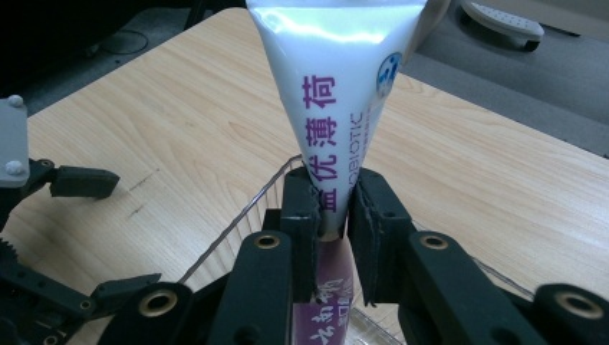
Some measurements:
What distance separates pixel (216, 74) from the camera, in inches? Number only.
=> 13.8
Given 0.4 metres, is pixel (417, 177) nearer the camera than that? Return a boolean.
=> True
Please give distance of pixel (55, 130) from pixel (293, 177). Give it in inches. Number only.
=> 12.1
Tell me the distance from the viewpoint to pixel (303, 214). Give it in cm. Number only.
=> 7.6
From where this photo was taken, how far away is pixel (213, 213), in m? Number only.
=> 0.251
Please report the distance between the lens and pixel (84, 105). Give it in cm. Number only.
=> 31.3
